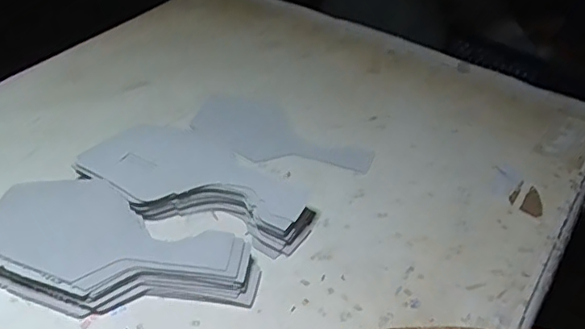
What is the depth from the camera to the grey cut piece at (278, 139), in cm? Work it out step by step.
Edges: (207, 101), (365, 173)
True span across the view ≈ 18.5 cm
Span in the image = √((365 − 207)² + (173 − 101)²) = 174 px
Focal length ≈ 560 px
Distance = focal length × true span / span in the image = 560 × 18.5 / 174 = 59.5 cm
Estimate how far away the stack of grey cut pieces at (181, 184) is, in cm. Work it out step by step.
Edges: (79, 155), (311, 227)
True span across the view ≈ 22.4 cm
Span in the image = √((311 − 79)² + (227 − 155)²) = 243 px
Distance = focal length × true span / span in the image = 560 × 22.4 / 243 = 51.6 cm
